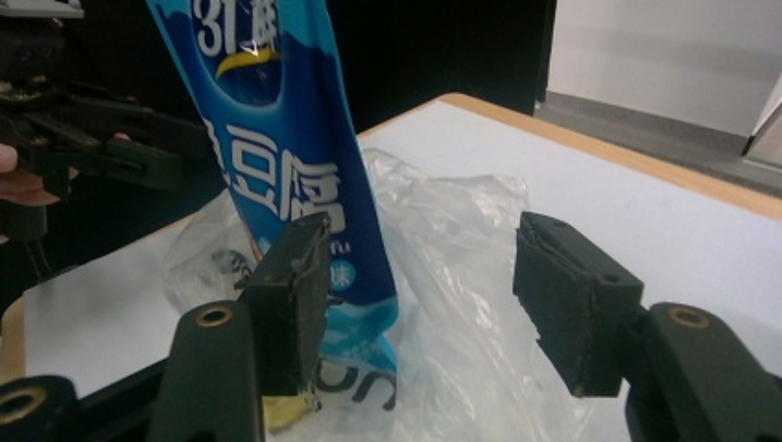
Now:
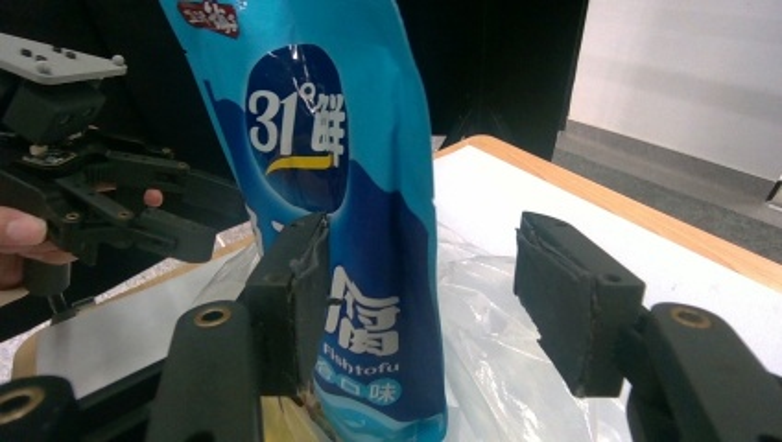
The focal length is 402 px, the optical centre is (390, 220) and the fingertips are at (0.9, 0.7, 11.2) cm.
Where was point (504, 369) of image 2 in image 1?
[460, 268]
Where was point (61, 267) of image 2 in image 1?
[37, 210]
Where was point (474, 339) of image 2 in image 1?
[432, 243]
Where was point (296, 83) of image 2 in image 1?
out of view
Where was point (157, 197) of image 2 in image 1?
[125, 139]
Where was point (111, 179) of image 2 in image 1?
[78, 122]
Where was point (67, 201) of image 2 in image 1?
[34, 128]
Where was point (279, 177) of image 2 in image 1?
[227, 78]
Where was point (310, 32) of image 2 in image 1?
out of view
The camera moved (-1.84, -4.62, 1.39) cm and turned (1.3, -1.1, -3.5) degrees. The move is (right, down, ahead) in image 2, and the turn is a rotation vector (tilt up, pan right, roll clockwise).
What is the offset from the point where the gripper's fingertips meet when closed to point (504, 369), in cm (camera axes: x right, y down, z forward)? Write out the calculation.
Match in image 1: (460, 268)
Lens distortion: small
Corrected for the turn = (460, 268) rotated by (-1.3, 1.1, 3.5) degrees = (465, 282)
Disparity in y = 282 - 369 = -87 px
Pixels from centre = 282 - 220 = 62 px
Depth = (focal length * move down - pixels from centre * move ahead) / disparity = (402 * (-4.62) - 62 * 1.39) / (-87) = (-1857.24 - 86.18) / (-87) = -1943.42 / (-87) = 22.3 cm
Right of the camera = (x - centre x) * depth / focal length = (504 - 390) * 22.3 / 402 = 6.3 cm
Down from the camera = (y - centre y) * depth / focal length = (369 - 220) * 22.3 / 402 = 8.3 cm
Offset = (right, down, depth) - fingertips = (6.3, 8.3, 22.3) - (0.9, 0.7, 11.2) = (5.4, 7.6, 11.1) cm
Between the fingers? no
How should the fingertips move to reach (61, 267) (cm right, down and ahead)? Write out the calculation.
Match in image 1: (37, 210)
Lens distortion: small
Corrected for the turn = (37, 210) rotated by (-1.3, 1.1, 3.5) degrees = (52, 198)
Disparity in y = 198 - 267 = -69 px
Pixels from centre = 198 - 220 = -22 px
Depth = (focal length * move down - pixels from centre * move ahead) / disparity = (402 * (-4.62) - (-22) * 1.39) / (-69) = (-1857.24 - (-30.58)) / (-69) = -1826.66 / (-69) = 26.5 cm
Right of the camera ~ -21.9 cm
Down from the camera ~ 3.2 cm
Offset = (right, down, depth) - fingertips = (-21.9, 3.2, 26.5) - (0.9, 0.7, 11.2) = (-22.8, 2.5, 15.3) cm
Between the fingers? no
